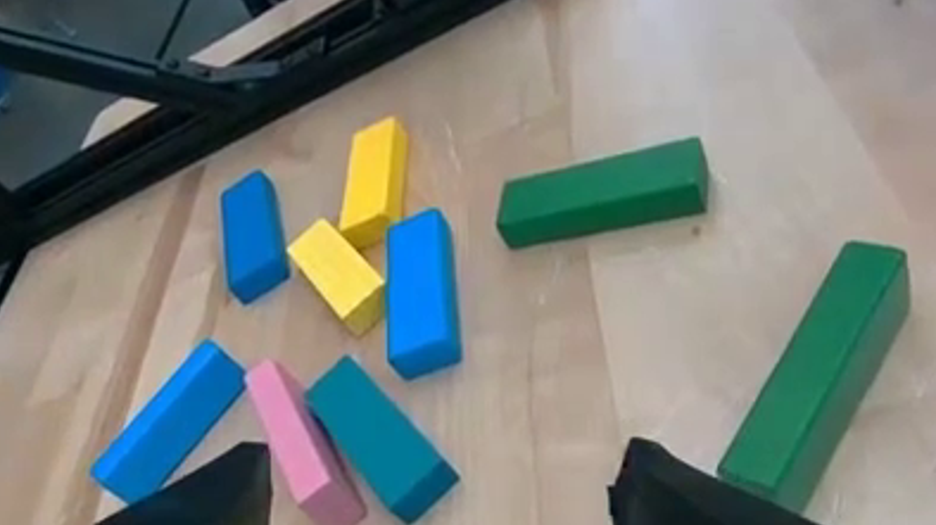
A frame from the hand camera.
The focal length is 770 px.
Prompt: In an unaltered print of this photo, which half, right or left, should you tell a friend to check for the short blue block at (162, 438)?
Response: Left.

Prompt: To slide the short blue block at (162, 438) away from the green block at (816, 386), which way should I push it, right or left, from the camera's view?
Response: Left.

Prompt: If the image is split into two equal columns numbered 0 and 1 from the left, which holds the green block at (816, 386), column 0 or column 1?
Response: Column 1.

Prompt: Assuming identical actual sizes, which would cover more pixels: the short blue block at (162, 438) or the green block at (816, 386)?
Response: The green block.

